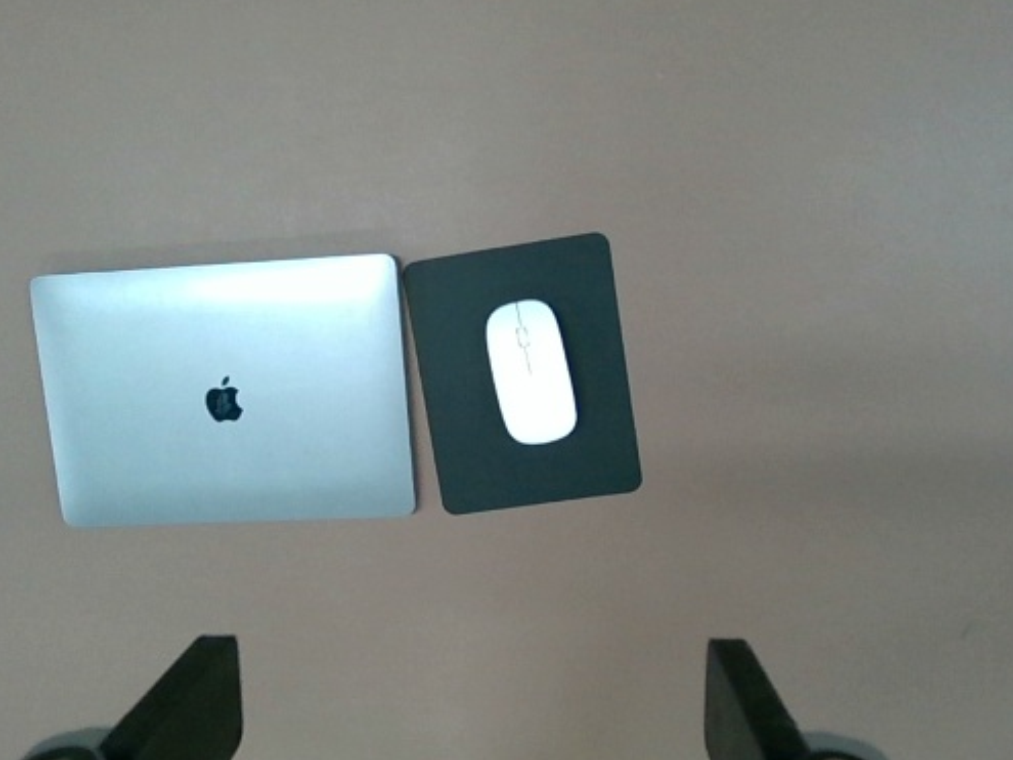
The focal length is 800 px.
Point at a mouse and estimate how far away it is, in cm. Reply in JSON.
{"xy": [526, 351], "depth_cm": 61.4}
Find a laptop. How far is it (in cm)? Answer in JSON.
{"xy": [217, 392], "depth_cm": 64.3}
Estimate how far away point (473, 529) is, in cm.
65.5
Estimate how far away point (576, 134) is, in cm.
60.9
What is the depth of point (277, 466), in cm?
65.0
